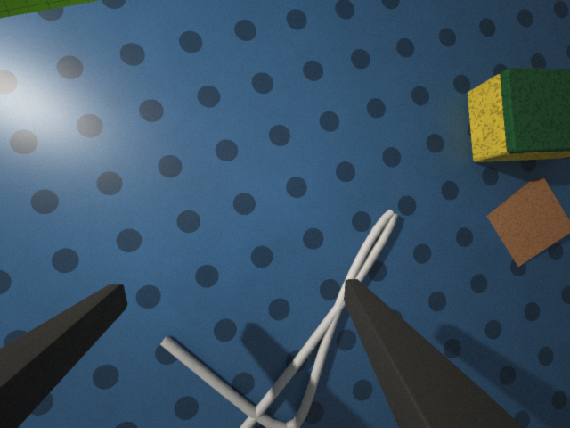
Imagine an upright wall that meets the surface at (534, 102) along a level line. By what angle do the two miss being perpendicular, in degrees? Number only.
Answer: 0
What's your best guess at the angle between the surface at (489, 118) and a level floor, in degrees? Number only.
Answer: 90
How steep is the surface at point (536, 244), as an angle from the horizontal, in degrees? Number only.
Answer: 8
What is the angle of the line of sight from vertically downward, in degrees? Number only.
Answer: 8
